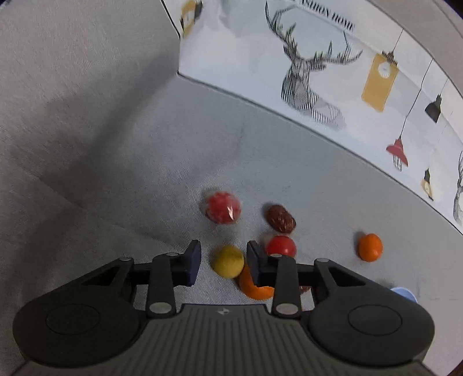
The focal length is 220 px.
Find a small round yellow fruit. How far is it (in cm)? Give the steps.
Location: (228, 261)
Endpoints: (222, 277), (234, 245)
Apparent span = √((234 - 222)² + (277 - 245)²) = 34 px
Physical span ≈ 2.9 cm
Depth = focal length × physical span / apparent span = 220 × 2.9 / 34 = 18.8 cm
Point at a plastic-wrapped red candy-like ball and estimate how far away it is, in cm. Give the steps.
Location: (223, 207)
Endpoints: (205, 207), (240, 207)
Apparent span = 240 - 205 = 35 px
Physical span ≈ 3.1 cm
Depth = focal length × physical span / apparent span = 220 × 3.1 / 35 = 19.5 cm
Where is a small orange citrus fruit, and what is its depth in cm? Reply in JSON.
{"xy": [369, 247], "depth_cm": 22.2}
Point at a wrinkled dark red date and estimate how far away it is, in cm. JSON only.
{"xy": [280, 218], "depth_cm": 20.7}
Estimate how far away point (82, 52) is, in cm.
9.1
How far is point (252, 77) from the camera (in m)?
0.290
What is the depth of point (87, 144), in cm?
12.5
